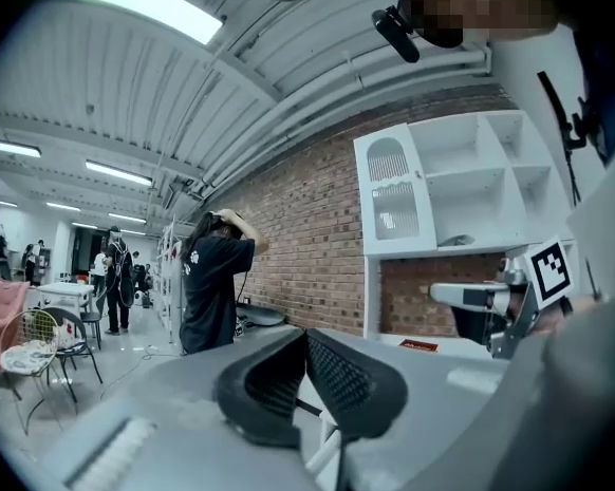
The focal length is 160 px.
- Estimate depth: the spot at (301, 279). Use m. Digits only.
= 1.22
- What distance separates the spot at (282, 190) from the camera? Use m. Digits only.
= 1.46
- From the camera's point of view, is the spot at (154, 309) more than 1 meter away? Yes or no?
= Yes
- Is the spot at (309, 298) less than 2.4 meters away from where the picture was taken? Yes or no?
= Yes
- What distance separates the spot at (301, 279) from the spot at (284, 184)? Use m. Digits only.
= 0.90
